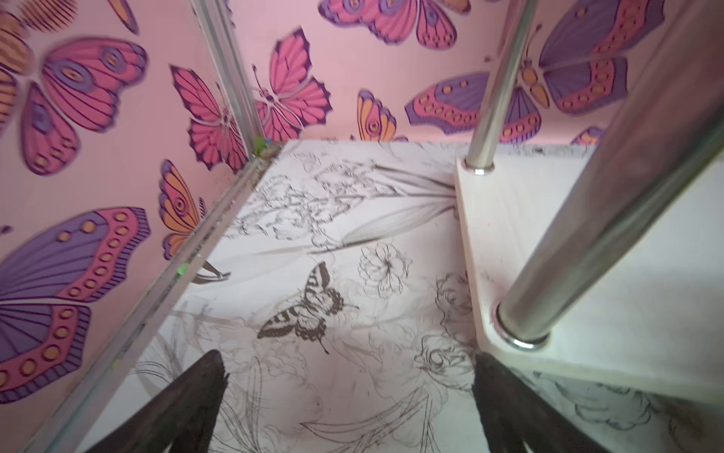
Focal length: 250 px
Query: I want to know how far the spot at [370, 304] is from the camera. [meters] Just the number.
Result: 0.239
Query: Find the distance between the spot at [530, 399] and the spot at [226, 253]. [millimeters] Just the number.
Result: 304
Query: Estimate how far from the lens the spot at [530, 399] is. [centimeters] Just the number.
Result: 7.1
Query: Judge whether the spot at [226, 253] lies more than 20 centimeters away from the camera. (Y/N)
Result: Y
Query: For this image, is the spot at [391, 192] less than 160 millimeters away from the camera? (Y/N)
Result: N
